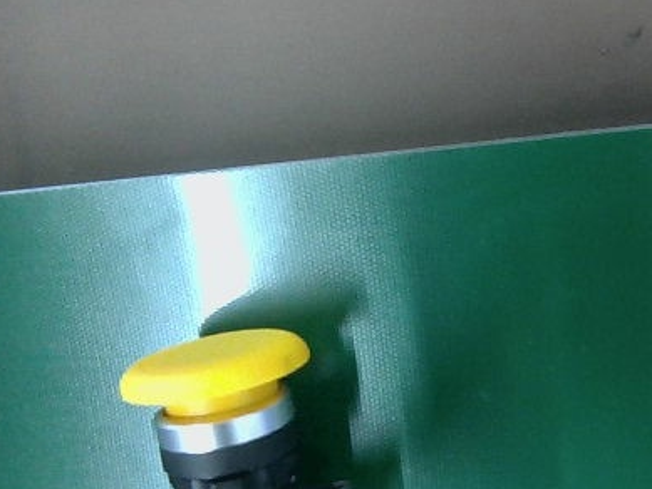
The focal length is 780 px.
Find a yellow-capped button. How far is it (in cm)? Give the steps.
Position in the image: (230, 372)
Endpoints: (122, 392), (306, 359)
Span in the image = √((306 − 122)² + (392 − 359)²) = 187 px
Actual span ≈ 3.9 cm
Distance = focal length × actual span / span in the image = 780 × 3.9 / 187 = 16.3 cm
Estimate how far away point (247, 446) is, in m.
0.161
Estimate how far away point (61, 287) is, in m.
0.189
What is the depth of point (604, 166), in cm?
16.8
